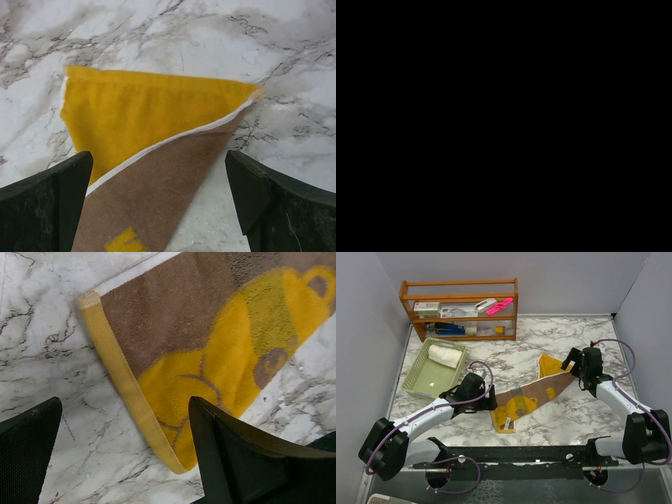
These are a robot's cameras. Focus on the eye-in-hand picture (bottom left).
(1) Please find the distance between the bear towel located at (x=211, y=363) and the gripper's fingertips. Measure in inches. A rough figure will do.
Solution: around 3 inches
